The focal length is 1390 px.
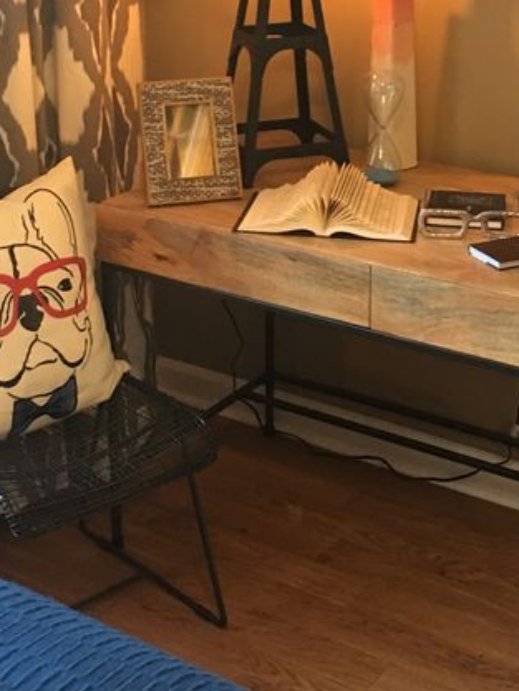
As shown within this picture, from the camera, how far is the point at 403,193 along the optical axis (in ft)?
8.57

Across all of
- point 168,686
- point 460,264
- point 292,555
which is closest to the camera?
point 168,686

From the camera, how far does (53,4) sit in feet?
8.87

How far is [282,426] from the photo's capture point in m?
3.23

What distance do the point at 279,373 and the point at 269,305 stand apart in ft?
2.52

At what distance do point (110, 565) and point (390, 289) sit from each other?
2.79ft

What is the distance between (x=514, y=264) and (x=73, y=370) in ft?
2.58

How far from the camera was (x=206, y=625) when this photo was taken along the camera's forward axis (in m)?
2.55

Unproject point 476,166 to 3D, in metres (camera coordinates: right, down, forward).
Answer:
(0.43, -0.36, 2.77)

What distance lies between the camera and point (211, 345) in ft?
10.8

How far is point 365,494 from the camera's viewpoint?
297cm

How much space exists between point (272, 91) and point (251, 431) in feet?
2.61

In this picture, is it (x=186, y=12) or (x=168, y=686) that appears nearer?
(x=168, y=686)

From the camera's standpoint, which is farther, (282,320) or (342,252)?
(282,320)

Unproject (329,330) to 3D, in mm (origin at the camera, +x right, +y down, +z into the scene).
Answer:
(154, -34, 3086)

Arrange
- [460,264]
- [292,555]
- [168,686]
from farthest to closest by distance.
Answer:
[292,555] → [460,264] → [168,686]

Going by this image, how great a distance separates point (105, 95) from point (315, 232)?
2.30 feet

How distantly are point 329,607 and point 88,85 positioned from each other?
1.13 metres

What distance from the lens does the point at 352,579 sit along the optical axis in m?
2.68

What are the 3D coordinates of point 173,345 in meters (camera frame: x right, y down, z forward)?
(-0.21, 0.00, 3.37)

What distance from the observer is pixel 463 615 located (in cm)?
257

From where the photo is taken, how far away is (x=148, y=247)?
8.45 feet

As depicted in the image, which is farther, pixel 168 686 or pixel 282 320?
pixel 282 320
